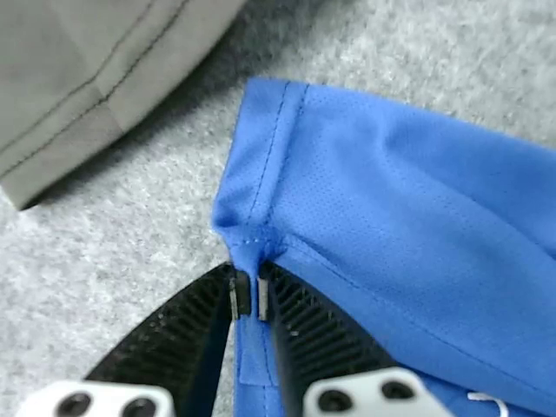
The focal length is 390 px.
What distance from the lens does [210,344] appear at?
9.4 cm

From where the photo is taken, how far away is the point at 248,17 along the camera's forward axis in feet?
0.44

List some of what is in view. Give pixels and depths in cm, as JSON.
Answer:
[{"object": "blue shirt", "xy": [409, 201], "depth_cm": 12.5}]

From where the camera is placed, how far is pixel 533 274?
12.3 cm

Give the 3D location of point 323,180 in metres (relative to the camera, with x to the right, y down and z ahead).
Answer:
(0.018, -0.008, 0.127)

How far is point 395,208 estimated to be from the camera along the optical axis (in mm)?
126

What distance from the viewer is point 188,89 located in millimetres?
135

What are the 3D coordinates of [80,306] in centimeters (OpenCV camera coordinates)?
(-6.6, 3.6, 14.0)

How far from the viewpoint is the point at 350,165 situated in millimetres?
126

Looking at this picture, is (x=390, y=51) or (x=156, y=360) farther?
(x=390, y=51)

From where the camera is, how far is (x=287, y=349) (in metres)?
0.09

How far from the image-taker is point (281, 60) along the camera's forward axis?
0.13 metres

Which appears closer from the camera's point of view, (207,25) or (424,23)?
(207,25)

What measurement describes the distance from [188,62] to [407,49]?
2.85 inches

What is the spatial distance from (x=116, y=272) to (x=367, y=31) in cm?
11.8

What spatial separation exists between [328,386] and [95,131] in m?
0.10

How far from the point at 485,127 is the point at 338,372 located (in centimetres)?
9.6
